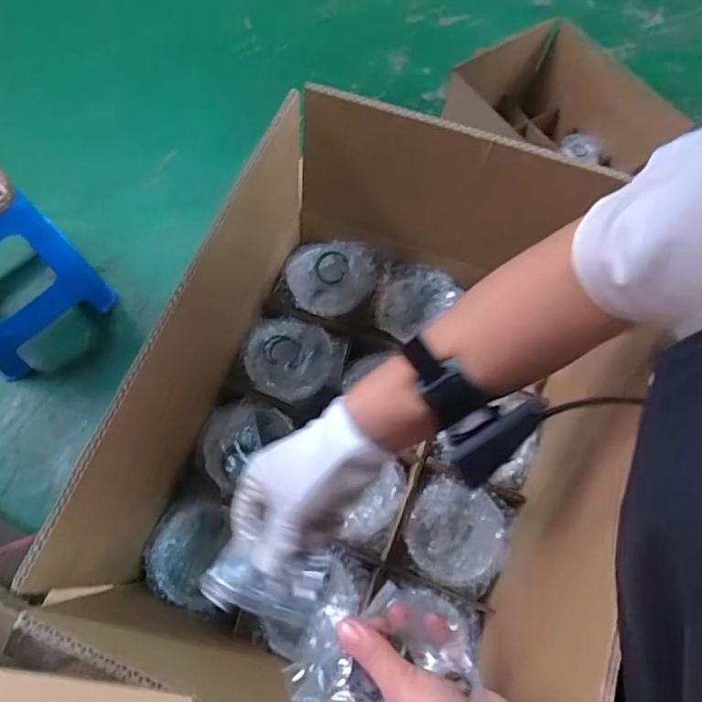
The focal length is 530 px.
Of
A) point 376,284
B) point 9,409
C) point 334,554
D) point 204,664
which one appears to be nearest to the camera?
point 204,664

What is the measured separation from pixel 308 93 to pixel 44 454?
112.4 cm

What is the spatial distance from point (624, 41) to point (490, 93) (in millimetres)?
732

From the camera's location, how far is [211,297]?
0.657 metres

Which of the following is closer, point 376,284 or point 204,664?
point 204,664

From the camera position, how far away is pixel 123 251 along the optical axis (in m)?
1.473

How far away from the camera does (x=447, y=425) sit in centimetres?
37.7

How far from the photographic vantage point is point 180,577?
0.505 m

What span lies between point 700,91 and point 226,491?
191.8cm

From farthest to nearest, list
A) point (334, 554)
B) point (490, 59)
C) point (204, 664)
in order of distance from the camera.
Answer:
point (490, 59) > point (334, 554) > point (204, 664)

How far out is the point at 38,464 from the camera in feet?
3.945

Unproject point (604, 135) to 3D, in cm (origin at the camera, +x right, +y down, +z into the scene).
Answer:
(64.9, -55.7, 147.2)

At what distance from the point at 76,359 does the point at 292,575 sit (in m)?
1.147

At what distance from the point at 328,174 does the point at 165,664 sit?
1.525ft

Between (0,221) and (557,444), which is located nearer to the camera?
(557,444)

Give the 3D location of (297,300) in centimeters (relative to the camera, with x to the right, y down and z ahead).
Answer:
(-6.4, -5.8, 62.0)

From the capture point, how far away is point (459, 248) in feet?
1.978

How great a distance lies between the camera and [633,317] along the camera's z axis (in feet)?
1.122

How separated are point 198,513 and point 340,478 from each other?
0.229m

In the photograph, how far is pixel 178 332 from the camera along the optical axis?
644 mm

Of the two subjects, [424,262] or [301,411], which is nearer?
[301,411]

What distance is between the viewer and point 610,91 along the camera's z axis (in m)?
1.435

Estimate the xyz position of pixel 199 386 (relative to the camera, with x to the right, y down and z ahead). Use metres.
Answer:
(-0.193, 0.046, 0.662)
